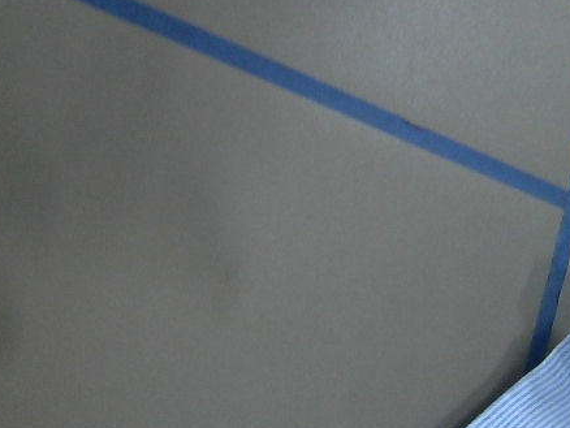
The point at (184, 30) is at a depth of 9.6 in.
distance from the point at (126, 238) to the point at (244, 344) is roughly 2.4 in
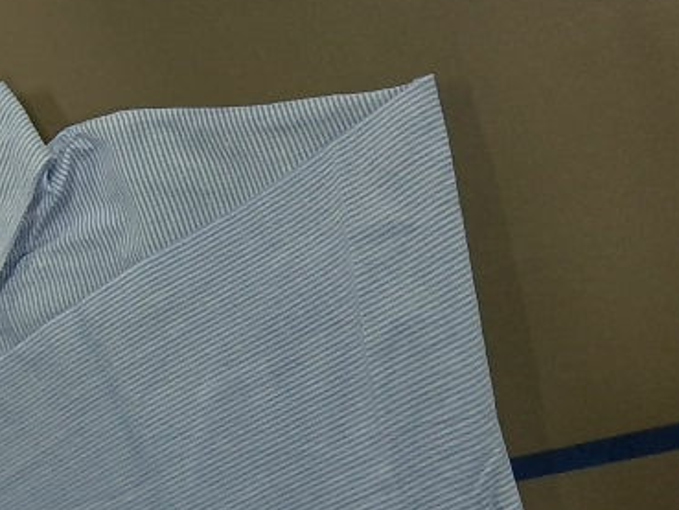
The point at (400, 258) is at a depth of 13.9 in.
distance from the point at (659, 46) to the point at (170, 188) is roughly 8.3 in
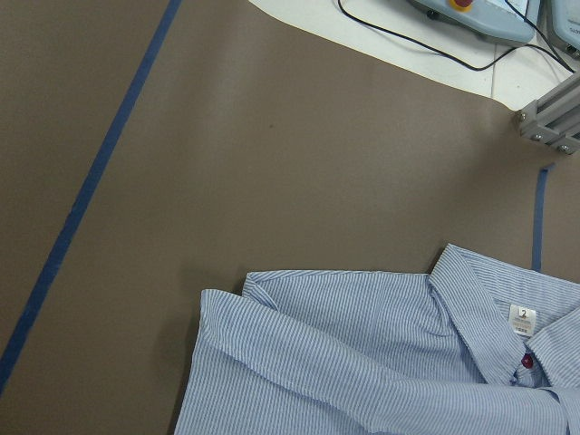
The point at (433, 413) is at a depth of 12.5 in.
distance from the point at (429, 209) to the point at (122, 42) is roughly 12.3 in
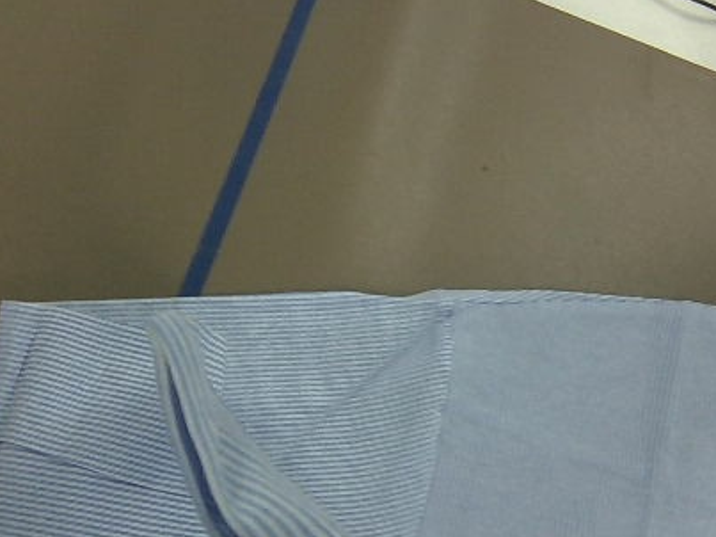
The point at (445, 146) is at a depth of 17.3 in.
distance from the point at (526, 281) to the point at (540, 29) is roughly 6.0 in
